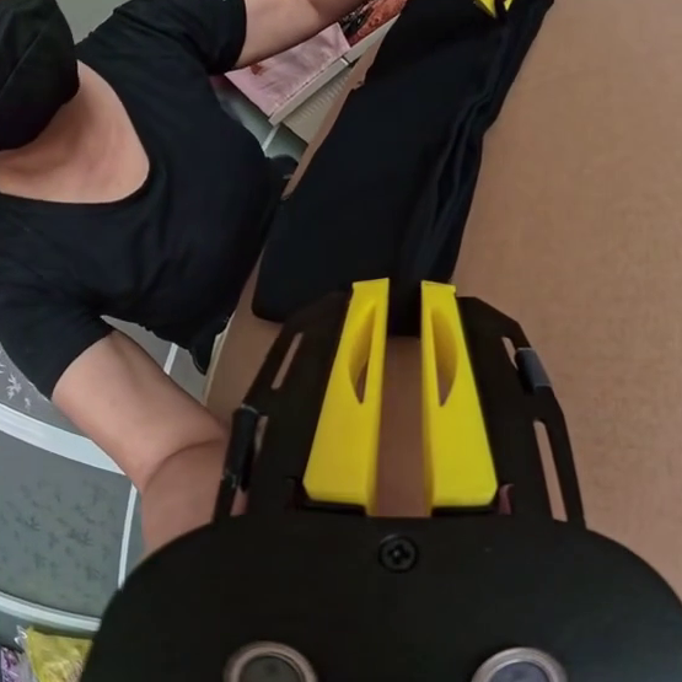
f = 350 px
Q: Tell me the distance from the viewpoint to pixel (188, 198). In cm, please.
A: about 82.6 centimeters
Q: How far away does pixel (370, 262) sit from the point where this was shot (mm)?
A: about 552 millimeters
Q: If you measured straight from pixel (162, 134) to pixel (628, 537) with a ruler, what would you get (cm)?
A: about 111.6 centimeters
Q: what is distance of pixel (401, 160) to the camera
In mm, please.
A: about 571 millimeters
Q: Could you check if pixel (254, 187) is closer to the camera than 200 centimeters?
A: yes
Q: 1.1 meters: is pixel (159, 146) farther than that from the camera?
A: no
